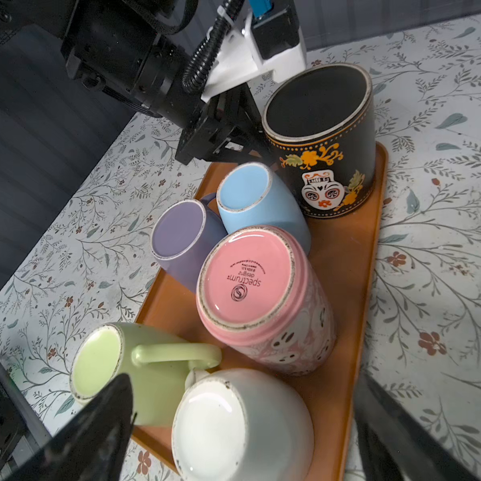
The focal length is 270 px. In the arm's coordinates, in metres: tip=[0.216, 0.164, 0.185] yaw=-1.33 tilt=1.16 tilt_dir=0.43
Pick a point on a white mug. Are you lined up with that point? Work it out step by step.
White mug: pixel (242, 428)
Spot straight below the gripper: (326, 425)
Offset right in the image ≈ -0.031 m
Offset up in the image ≈ -0.006 m
Image right, in the arm's axes = (cos(yaw), sin(yaw)) = (cos(-1.33), sin(-1.33)) = (0.238, -0.971)
Image up, in the arm's axes = (-sin(yaw), cos(yaw)) = (0.971, 0.238)
Move = offset right * image right + offset up * image up = -0.031 * (0.238, -0.971) + (-0.006) * (0.971, 0.238) = (-0.013, 0.029) m
New position = tip + move = (0.216, 0.164) + (-0.013, 0.029) = (0.203, 0.193) m
Distance to move = sqrt((-0.013)^2 + 0.029^2) = 0.032 m
Lined up (within 0.02 m)? 0.032 >= 0.02, so no
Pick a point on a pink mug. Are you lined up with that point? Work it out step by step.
Pink mug: pixel (261, 298)
Spot straight below the gripper: (326, 425)
Offset right in the image ≈ -0.011 m
Offset up in the image ≈ 0.058 m
Image right, in the arm's axes = (cos(yaw), sin(yaw)) = (cos(-1.33), sin(-1.33)) = (0.238, -0.971)
Image up, in the arm's axes = (-sin(yaw), cos(yaw)) = (0.971, 0.238)
Move = offset right * image right + offset up * image up = -0.011 * (0.238, -0.971) + 0.058 * (0.971, 0.238) = (0.054, 0.024) m
New position = tip + move = (0.216, 0.164) + (0.054, 0.024) = (0.270, 0.188) m
Distance to move = sqrt(0.054^2 + 0.024^2) = 0.059 m
Lined up (within 0.02 m)? 0.059 >= 0.02, so no
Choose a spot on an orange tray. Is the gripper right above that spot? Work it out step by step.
Orange tray: pixel (341, 256)
Spot straight below the gripper: (326, 425)
Offset right in the image ≈ 0.044 m
Offset up in the image ≈ 0.140 m
Image right, in the arm's axes = (cos(yaw), sin(yaw)) = (cos(-1.33), sin(-1.33)) = (0.238, -0.971)
Image up, in the arm's axes = (-sin(yaw), cos(yaw)) = (0.971, 0.238)
Move = offset right * image right + offset up * image up = 0.044 * (0.238, -0.971) + 0.140 * (0.971, 0.238) = (0.146, -0.009) m
New position = tip + move = (0.216, 0.164) + (0.146, -0.009) = (0.362, 0.155) m
Distance to move = sqrt(0.146^2 + (-0.009)^2) = 0.146 m
Lined up (within 0.02 m)? 0.146 >= 0.02, so no
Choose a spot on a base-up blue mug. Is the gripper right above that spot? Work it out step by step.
Base-up blue mug: pixel (255, 199)
Spot straight below the gripper: (326, 425)
Offset right in the image ≈ -0.015 m
Offset up in the image ≈ 0.153 m
Image right, in the arm's axes = (cos(yaw), sin(yaw)) = (cos(-1.33), sin(-1.33)) = (0.238, -0.971)
Image up, in the arm's axes = (-sin(yaw), cos(yaw)) = (0.971, 0.238)
Move = offset right * image right + offset up * image up = -0.015 * (0.238, -0.971) + 0.153 * (0.971, 0.238) = (0.145, 0.051) m
New position = tip + move = (0.216, 0.164) + (0.145, 0.051) = (0.361, 0.215) m
Distance to move = sqrt(0.145^2 + 0.051^2) = 0.154 m
Lined up (within 0.02 m)? 0.154 >= 0.02, so no
